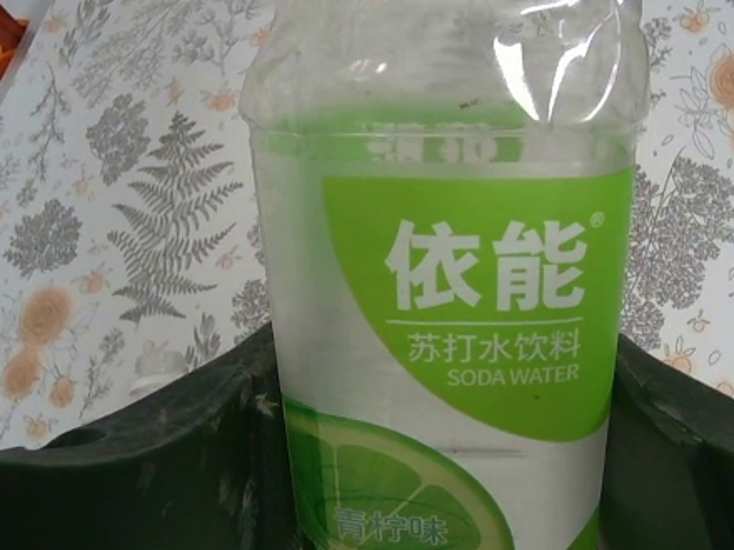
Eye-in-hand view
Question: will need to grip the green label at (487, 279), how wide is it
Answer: Probably around 1.4 in.

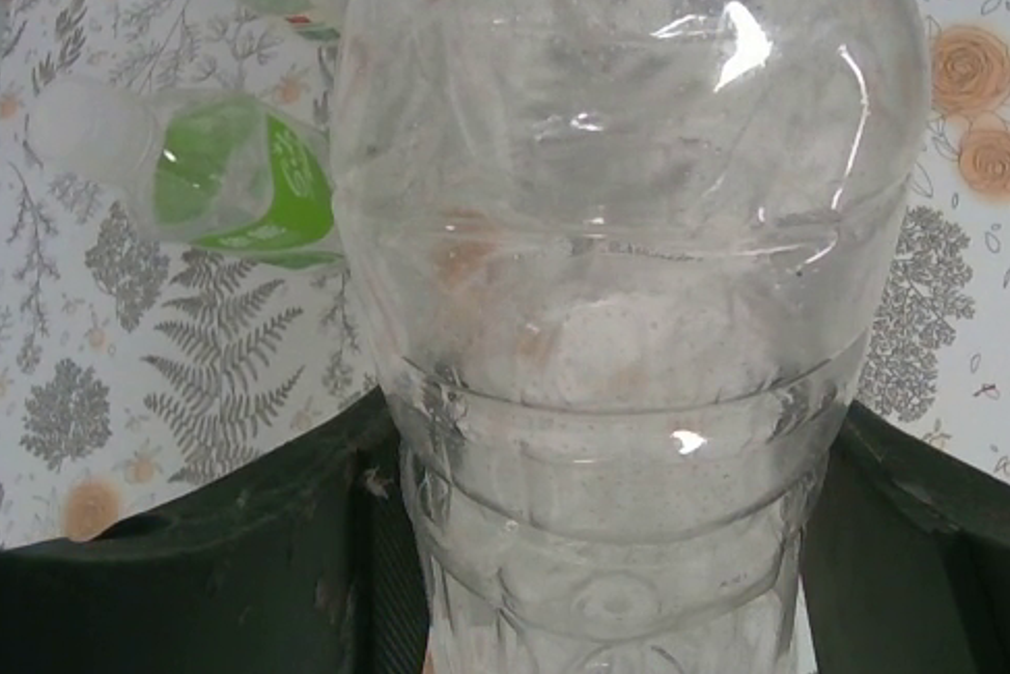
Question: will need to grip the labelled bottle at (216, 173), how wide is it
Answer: Probably around 2.3 in.

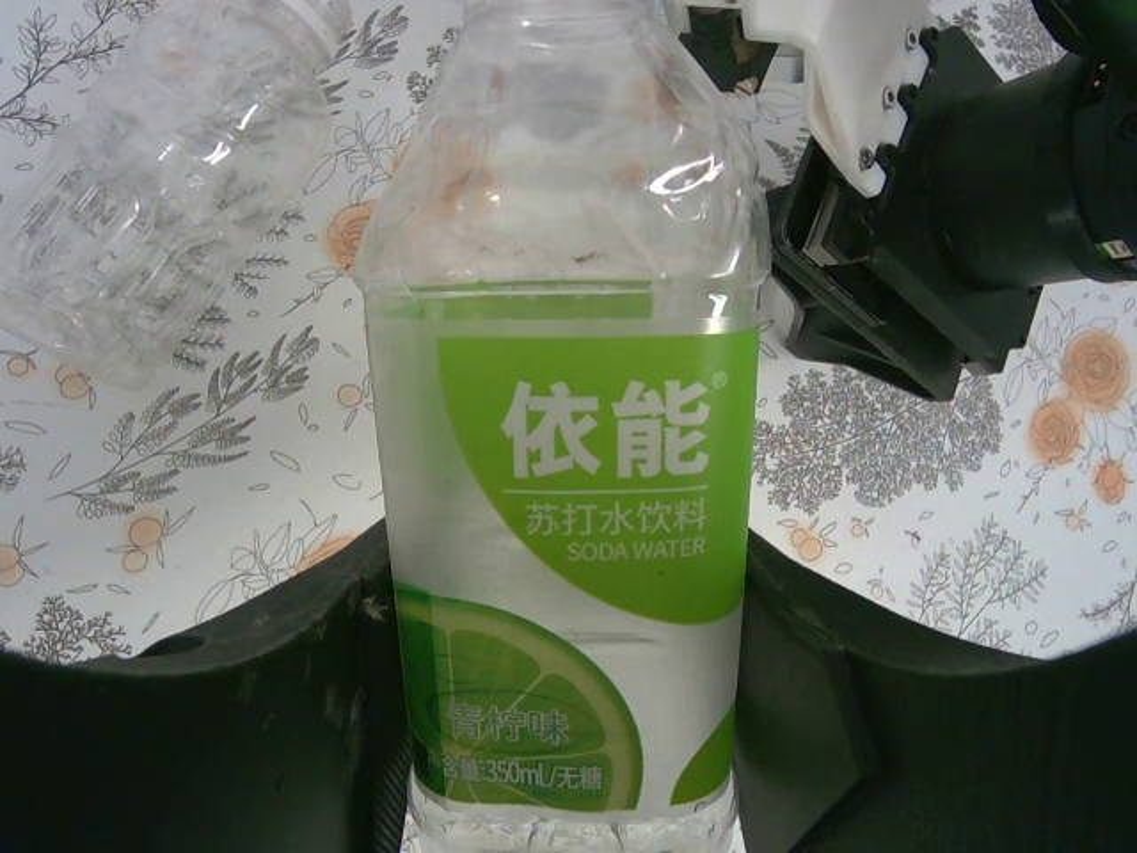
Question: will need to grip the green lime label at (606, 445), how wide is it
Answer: Probably around 1.5 in.

